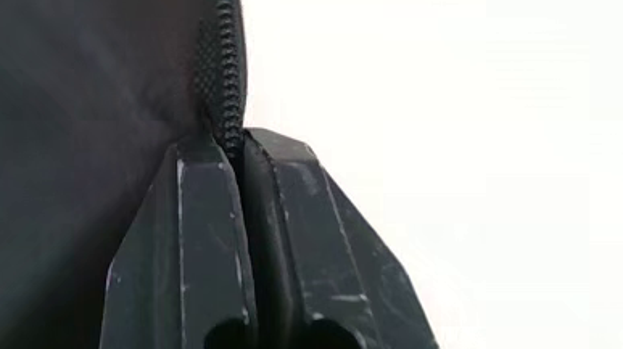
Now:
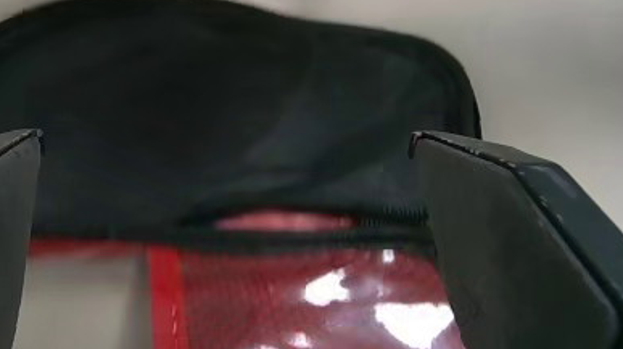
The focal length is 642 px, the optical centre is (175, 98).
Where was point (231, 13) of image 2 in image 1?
out of view
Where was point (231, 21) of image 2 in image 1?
out of view
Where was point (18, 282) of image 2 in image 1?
on the gripper
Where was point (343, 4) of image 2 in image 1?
out of view
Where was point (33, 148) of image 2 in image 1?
on the gripper
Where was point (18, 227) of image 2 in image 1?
on the gripper
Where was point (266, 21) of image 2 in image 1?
out of view
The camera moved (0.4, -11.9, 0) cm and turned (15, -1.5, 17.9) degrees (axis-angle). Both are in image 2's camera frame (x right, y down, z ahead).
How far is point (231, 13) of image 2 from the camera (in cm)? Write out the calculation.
In image 1: out of view, so can't triangulate
Depth ≈ 37.7 cm
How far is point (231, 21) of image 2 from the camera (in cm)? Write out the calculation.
In image 1: out of view, so can't triangulate
Depth ≈ 37.1 cm
